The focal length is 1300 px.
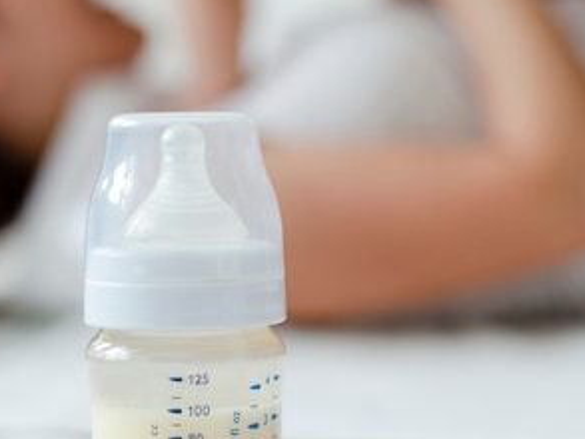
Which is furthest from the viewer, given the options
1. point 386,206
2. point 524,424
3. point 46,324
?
point 46,324

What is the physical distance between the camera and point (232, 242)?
1.71ft

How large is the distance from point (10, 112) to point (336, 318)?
19.1 inches

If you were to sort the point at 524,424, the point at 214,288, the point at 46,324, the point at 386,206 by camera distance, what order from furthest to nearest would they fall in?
the point at 46,324
the point at 386,206
the point at 524,424
the point at 214,288

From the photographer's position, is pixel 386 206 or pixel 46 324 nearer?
pixel 386 206

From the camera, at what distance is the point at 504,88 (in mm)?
1103

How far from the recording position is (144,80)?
153cm

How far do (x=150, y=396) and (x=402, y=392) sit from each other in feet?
1.36

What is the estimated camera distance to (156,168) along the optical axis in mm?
565

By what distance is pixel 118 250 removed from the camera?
52 centimetres

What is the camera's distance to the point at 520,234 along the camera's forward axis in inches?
42.3

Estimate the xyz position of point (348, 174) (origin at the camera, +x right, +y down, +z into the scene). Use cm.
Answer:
(5, -4, 106)

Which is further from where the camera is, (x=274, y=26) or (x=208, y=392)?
(x=274, y=26)

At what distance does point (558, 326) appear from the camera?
1208 mm

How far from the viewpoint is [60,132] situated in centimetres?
140

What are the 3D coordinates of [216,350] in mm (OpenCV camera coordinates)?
(-30, 52, 516)

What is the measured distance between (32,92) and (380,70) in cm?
45

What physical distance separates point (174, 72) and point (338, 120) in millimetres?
1310

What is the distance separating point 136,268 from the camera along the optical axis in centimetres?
51

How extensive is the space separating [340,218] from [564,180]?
187 mm

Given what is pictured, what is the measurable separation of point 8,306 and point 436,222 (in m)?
0.59

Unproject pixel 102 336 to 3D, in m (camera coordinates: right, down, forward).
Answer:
(-0.08, 0.05, 0.54)

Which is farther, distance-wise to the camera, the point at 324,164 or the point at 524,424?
the point at 324,164
